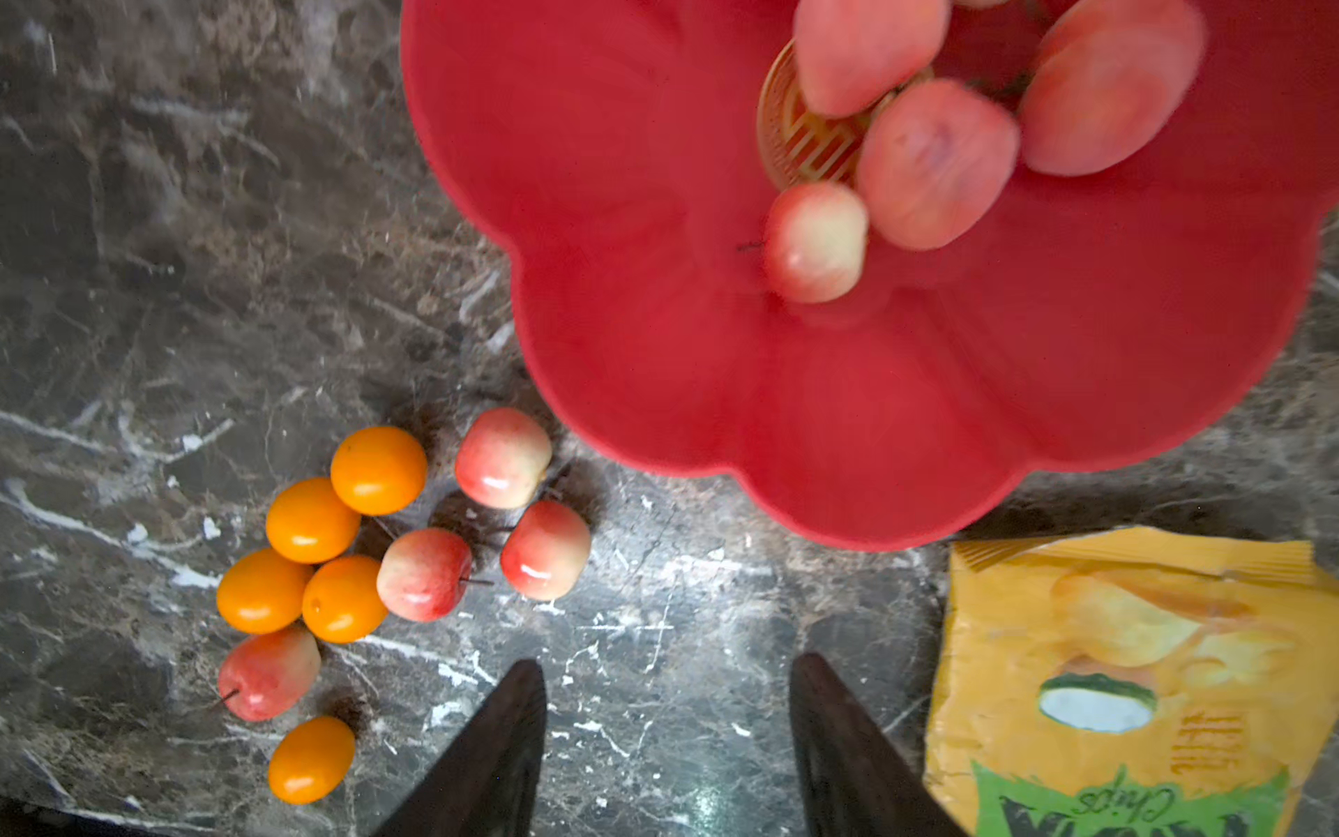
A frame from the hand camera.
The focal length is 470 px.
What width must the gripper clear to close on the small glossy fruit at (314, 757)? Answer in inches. 1.3
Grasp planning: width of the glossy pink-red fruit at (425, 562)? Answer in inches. 1.3
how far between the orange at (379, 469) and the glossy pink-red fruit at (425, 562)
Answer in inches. 1.5
